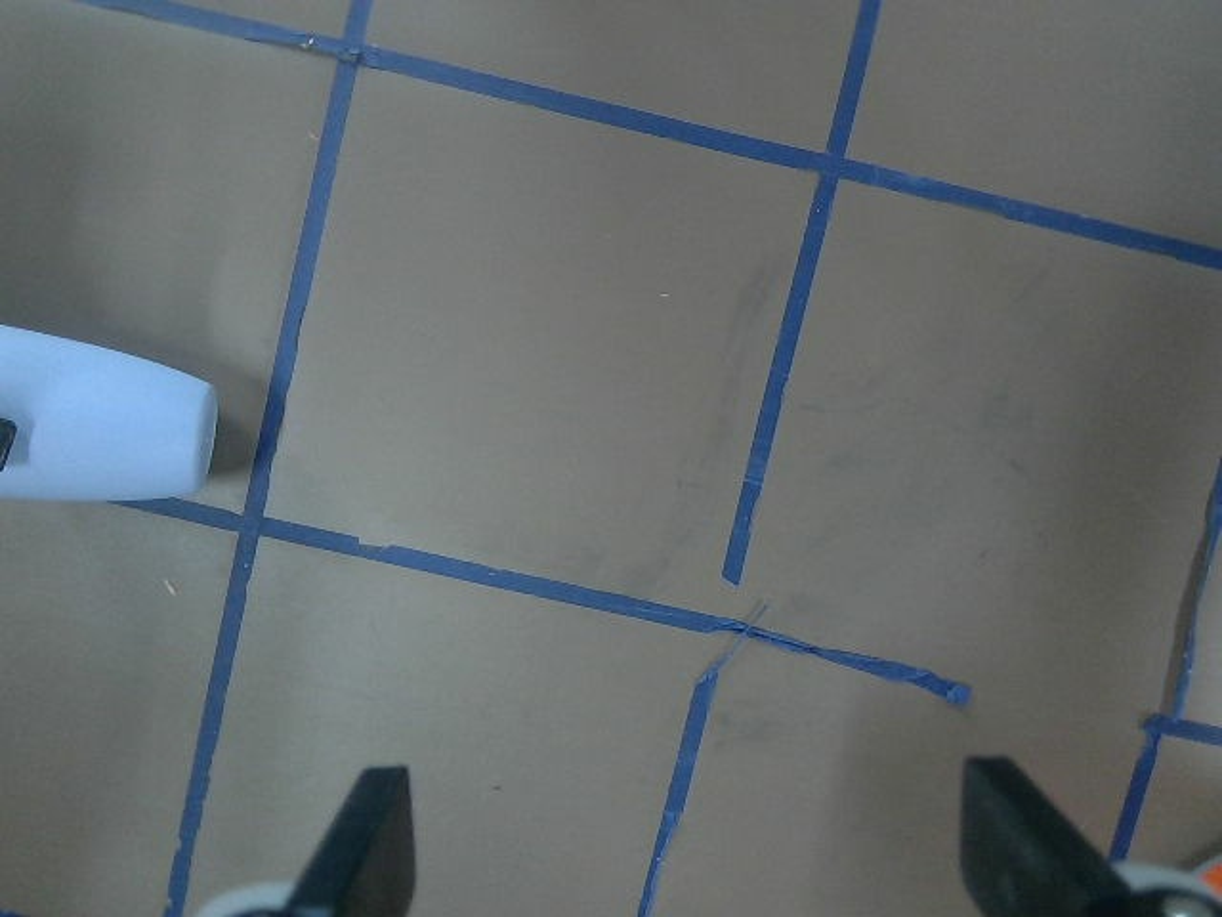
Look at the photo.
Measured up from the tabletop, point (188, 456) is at five centimetres.
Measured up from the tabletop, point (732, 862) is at zero centimetres.
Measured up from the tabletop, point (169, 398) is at five centimetres.
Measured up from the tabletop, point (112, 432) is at six centimetres.
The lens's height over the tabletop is forty-five centimetres.
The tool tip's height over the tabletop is twenty-nine centimetres.
